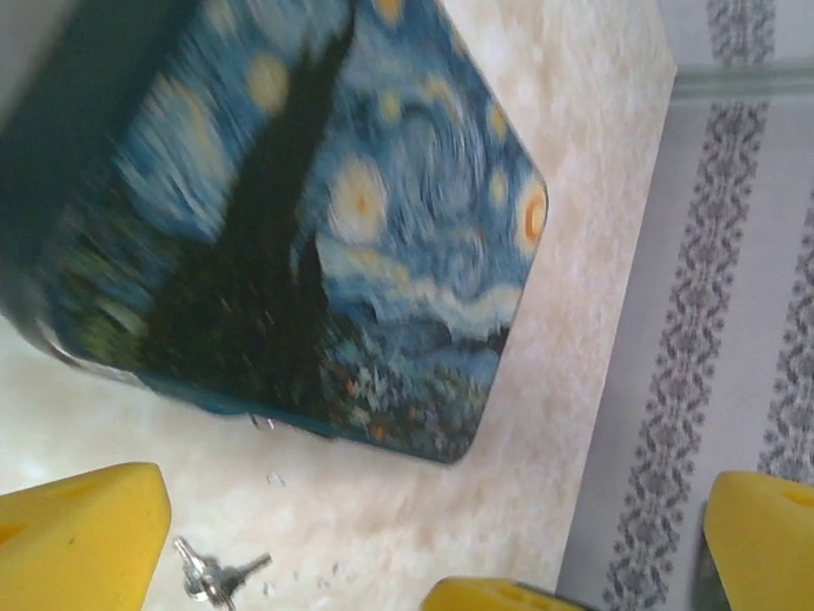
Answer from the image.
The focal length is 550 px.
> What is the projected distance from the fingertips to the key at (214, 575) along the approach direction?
Around 7.8 centimetres forward.
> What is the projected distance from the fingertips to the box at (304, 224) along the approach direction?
Around 5.8 centimetres forward.
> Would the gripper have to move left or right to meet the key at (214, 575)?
Left, that's it.
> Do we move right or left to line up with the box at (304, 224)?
That's left.
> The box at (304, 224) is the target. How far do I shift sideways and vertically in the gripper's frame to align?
Move 3.3 centimetres left and 2.9 centimetres up.
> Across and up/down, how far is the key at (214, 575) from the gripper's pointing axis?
Move the gripper 9.1 centimetres left and 12.7 centimetres down.
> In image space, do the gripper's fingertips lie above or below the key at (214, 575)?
The gripper's fingertips appear above the key at (214, 575) in the image.
